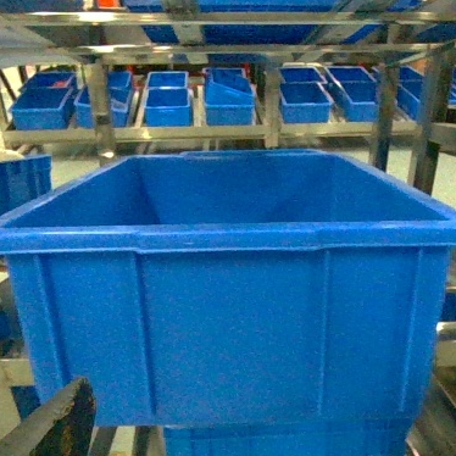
<question>Quick one: fingertip distance to the large deep blue bin at x=265, y=285? I need it in inches. Roughly is fine. Use a full sentence.</question>
<answer>The straight-line distance between the gripper tips and the large deep blue bin at x=265, y=285 is 10 inches.</answer>
